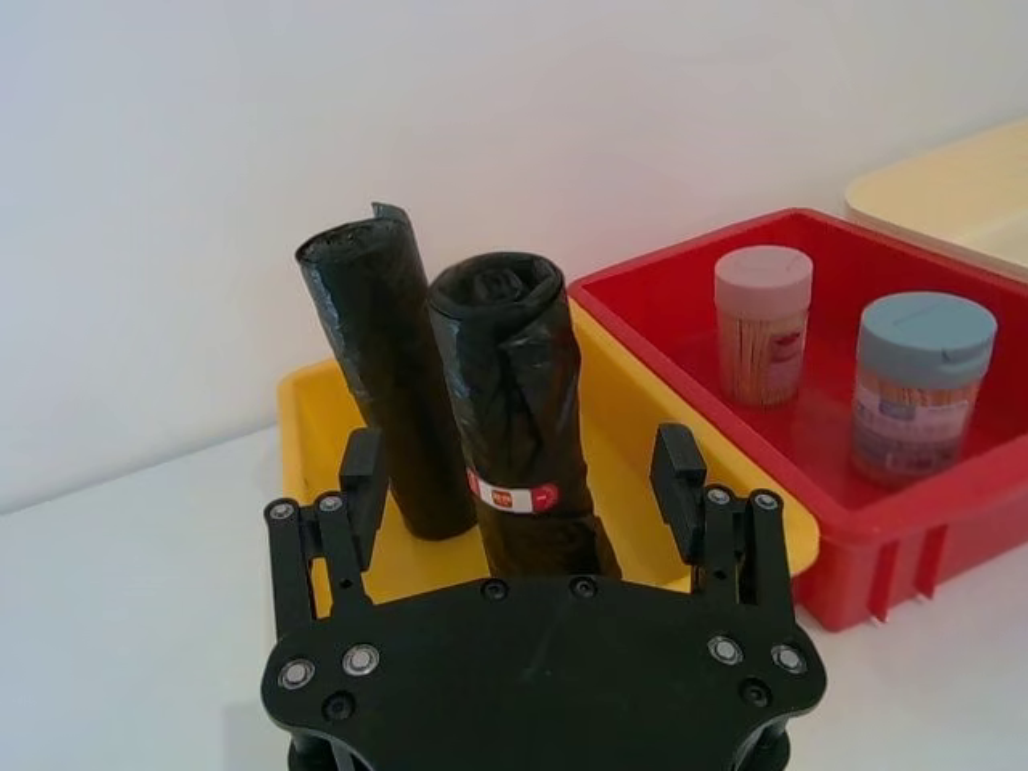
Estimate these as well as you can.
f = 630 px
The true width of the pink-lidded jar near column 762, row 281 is 49 millimetres.
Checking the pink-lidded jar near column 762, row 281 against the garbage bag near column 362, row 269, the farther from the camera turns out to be the pink-lidded jar.
